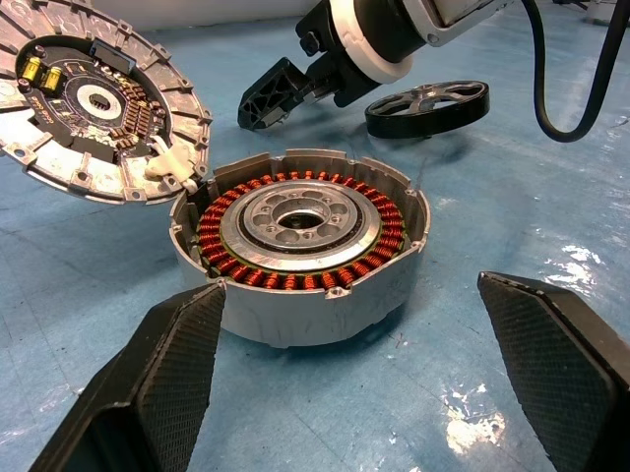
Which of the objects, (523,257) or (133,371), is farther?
(523,257)

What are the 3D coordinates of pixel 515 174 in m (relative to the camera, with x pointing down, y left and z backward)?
(-0.042, -0.132, -0.255)

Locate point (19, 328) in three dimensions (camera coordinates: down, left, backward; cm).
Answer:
(3.5, 11.5, -14.7)

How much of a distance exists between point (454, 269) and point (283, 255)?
9.0 centimetres

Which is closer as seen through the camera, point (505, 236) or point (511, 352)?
point (511, 352)

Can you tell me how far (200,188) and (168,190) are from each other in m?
0.018

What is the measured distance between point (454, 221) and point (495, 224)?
0.90 inches

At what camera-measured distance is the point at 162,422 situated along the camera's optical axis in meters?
0.066

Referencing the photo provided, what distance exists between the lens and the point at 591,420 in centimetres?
6.3

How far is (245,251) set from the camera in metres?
0.141

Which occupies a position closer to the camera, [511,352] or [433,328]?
[511,352]

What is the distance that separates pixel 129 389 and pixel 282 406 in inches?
2.98

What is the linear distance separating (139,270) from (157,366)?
0.119m

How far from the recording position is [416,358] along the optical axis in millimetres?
144

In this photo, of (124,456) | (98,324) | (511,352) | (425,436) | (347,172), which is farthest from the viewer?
(347,172)

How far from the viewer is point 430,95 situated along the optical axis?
26.8cm

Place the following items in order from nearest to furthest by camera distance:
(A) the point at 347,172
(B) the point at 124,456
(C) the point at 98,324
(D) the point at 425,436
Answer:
(B) the point at 124,456 < (D) the point at 425,436 < (C) the point at 98,324 < (A) the point at 347,172

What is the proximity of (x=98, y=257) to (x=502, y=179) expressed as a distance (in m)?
0.238

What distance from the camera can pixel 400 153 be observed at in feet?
0.893

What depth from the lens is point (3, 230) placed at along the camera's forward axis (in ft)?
0.625

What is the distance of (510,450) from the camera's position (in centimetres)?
11.6

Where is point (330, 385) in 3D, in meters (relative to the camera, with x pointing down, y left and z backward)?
(0.051, -0.005, -0.133)

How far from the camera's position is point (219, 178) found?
172 millimetres
